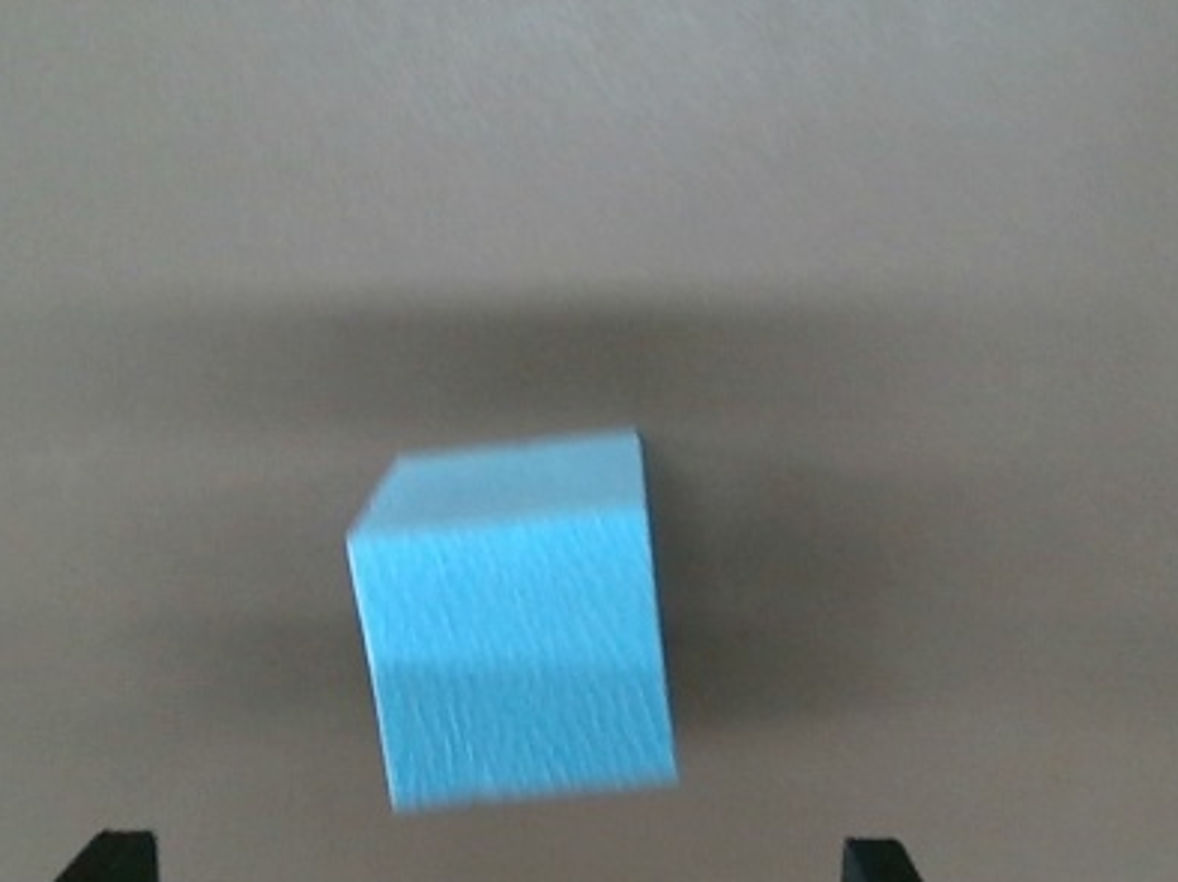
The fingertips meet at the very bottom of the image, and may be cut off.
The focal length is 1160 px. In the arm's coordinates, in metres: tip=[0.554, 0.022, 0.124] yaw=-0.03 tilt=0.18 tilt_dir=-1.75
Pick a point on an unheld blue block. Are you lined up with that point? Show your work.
Unheld blue block: at (497, 560)
Spot straight below the gripper: (534, 646)
Gap right in the image ≈ -0.008 m
Gap up in the image ≈ 0.018 m
Image right, in the arm's axes = (cos(yaw), sin(yaw)) = (cos(-0.03), sin(-0.03)) = (1.000, -0.030)
Image up, in the arm's axes = (-sin(yaw), cos(yaw)) = (0.030, 1.000)
Move = gap right × image right + gap up × image up = -0.008 × (1.000, -0.030) + 0.018 × (0.030, 1.000) = (-0.007, 0.018) m
Goal = tip + move = (0.554, 0.022) + (-0.007, 0.018) = (0.547, 0.040) m
Distance to move = √((-0.007)² + 0.018²) = 0.019 m
Lined up (within 0.02 m)? 0.019 < 0.02, so yes
